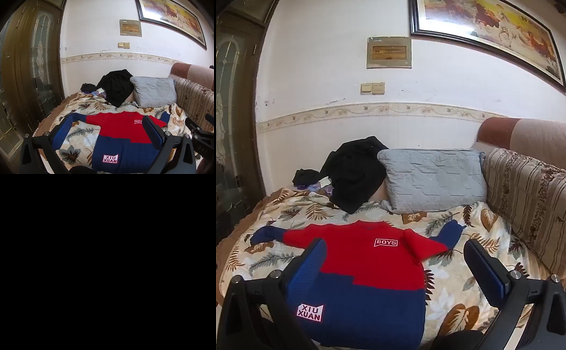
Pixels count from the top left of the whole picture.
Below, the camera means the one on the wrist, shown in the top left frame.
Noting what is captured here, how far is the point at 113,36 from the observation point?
3.238 feet

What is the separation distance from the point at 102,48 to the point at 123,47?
0.306m

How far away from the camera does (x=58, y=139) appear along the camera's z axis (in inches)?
2.56

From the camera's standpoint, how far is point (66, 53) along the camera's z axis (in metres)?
1.171

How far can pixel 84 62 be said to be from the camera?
117.9cm

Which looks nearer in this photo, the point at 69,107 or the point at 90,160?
the point at 90,160

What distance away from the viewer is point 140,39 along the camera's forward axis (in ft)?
3.083

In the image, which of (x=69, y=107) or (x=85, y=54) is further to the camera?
(x=85, y=54)

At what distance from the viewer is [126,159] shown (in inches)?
11.64

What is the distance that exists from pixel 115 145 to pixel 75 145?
0.226 metres

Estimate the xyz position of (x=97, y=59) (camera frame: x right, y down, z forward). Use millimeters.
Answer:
(-141, -486, 1139)

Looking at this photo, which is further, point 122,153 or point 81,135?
point 81,135

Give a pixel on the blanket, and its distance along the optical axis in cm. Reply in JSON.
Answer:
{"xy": [83, 135], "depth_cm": 45.1}

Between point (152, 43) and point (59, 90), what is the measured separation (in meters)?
1.667

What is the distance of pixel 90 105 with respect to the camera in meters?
0.804

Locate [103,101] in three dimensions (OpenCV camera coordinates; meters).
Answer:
(-0.032, 0.098, 0.850)

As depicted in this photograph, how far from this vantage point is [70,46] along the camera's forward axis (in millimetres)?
1120

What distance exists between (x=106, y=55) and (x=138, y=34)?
1.946 feet
